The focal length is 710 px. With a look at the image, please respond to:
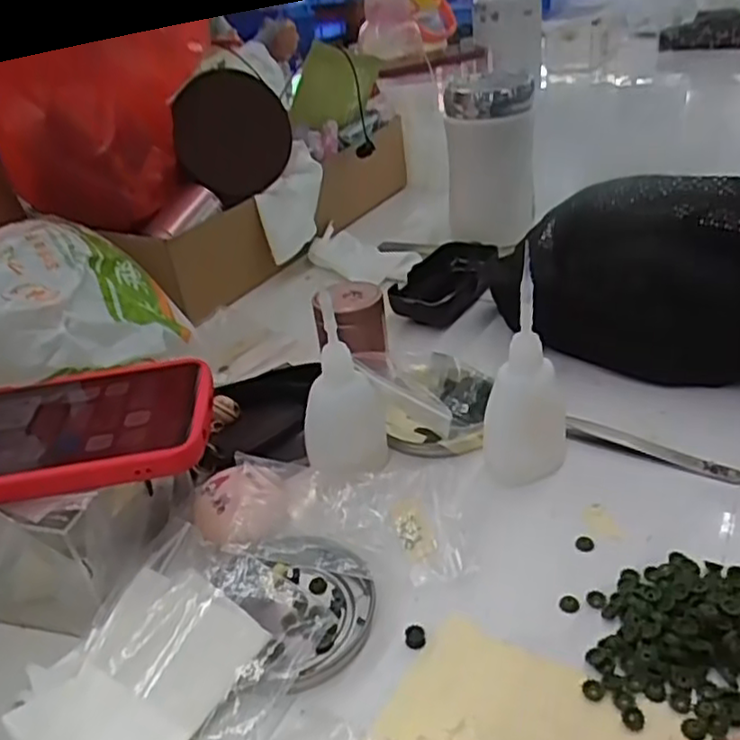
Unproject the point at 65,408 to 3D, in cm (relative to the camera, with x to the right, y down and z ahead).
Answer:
(-14.3, 1.8, 33.2)

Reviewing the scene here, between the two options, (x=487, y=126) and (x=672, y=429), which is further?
(x=487, y=126)

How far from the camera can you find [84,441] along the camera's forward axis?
30.8 centimetres

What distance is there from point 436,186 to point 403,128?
0.07 m

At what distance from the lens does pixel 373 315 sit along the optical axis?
1.463 feet

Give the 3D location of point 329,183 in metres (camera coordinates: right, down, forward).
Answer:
(-0.040, -0.186, 0.704)

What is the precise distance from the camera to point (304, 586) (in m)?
0.33

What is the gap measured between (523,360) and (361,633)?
15.2 cm

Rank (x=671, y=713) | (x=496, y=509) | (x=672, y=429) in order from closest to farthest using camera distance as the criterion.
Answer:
(x=671, y=713) < (x=496, y=509) < (x=672, y=429)

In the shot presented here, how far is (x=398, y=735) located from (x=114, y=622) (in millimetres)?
127

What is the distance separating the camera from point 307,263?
0.65 metres

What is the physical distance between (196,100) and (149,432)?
38.9 centimetres

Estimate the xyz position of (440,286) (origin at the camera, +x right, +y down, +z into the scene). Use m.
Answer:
(0.057, -0.068, 0.573)

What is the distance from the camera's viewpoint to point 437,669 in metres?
0.29

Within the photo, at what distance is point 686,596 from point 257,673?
6.90 inches

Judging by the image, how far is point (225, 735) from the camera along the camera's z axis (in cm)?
26.4

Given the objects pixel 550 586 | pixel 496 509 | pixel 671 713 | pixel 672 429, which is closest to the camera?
pixel 671 713

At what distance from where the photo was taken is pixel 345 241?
2.170 feet

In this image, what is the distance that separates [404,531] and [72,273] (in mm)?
241

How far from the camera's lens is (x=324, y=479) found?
1.229ft

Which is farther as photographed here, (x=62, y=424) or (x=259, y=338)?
(x=259, y=338)

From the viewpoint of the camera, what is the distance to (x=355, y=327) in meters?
0.44

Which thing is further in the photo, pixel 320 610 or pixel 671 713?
pixel 320 610
